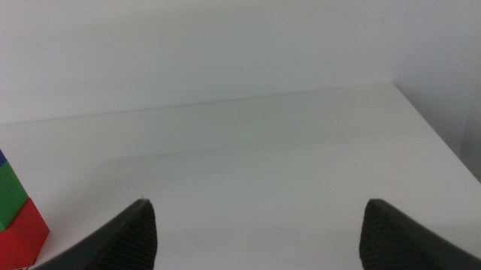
<question>How far must I push the gripper forward so the fingertips line up with the red cube located at (x=22, y=232), in centimeters?</question>
<answer>about 18.6 centimetres</answer>
<question>Would you say the end effector should go up or down, in its camera view, to point directly at the red cube located at (x=22, y=232)?</question>
<answer>down</answer>
<question>To center the gripper on the red cube located at (x=22, y=232), go left or right?</question>
<answer>left</answer>
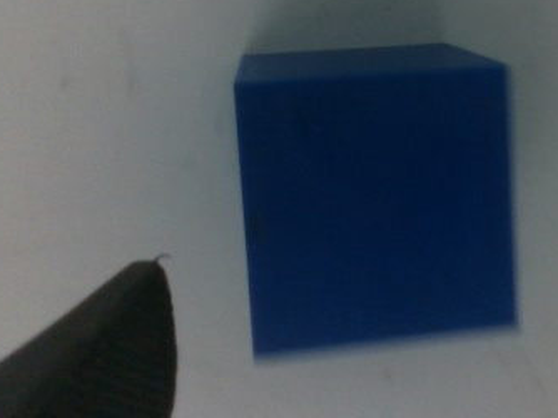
<question>How far must I push the gripper forward so the fingertips line up with the blue cube located at (x=378, y=201), in centimeters?</question>
<answer>about 2.2 centimetres</answer>
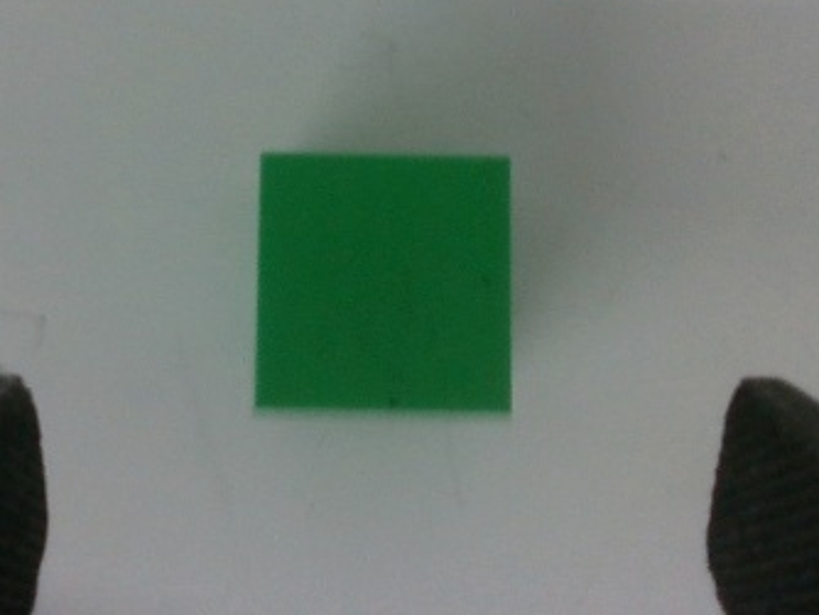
<question>How far must I push the gripper forward so the fingertips line up with the green cube located at (x=383, y=282), in centimeters?</question>
<answer>about 9.4 centimetres</answer>
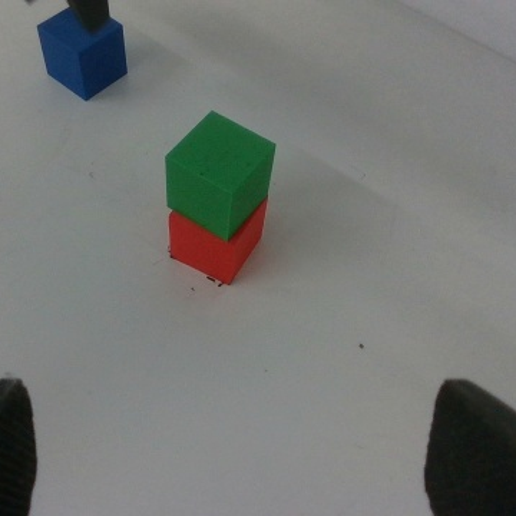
<question>How far must I push the gripper forward so the fingertips line up with the red cube located at (x=218, y=245), in centimeters?</question>
<answer>about 30.9 centimetres</answer>
